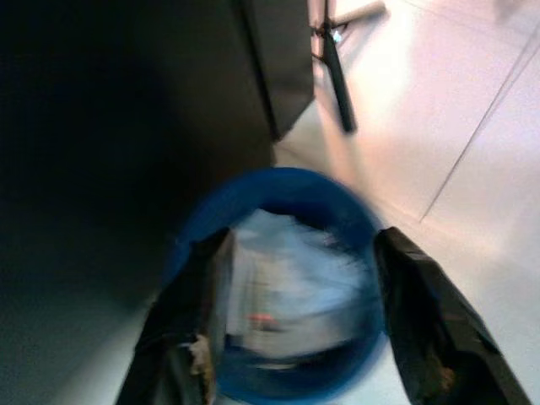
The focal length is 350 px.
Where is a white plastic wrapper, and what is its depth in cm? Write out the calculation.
Position in the image: (295, 303)
Opposite edges: (292, 358), (303, 225)
Size in the image = √((303 − 292)² + (358 − 225)²) = 133 px
Real size ≈ 19.9 cm
Depth = focal length × real size ÷ size in the image = 350 × 19.9 ÷ 133 = 52.4 cm
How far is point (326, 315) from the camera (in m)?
0.51
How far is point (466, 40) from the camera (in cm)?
82.2
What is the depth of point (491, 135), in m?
0.74
